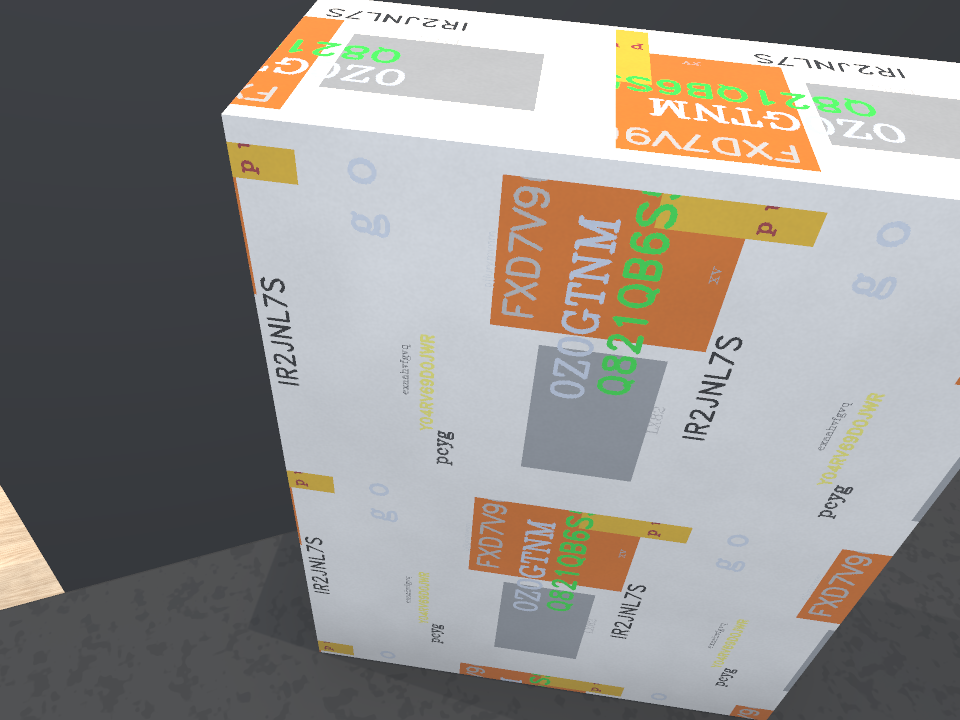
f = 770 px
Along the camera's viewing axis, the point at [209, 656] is 26.3 cm out.
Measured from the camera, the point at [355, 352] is 16.5 cm away.
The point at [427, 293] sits 15.2 cm from the camera.
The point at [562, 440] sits 17.6 cm from the camera.
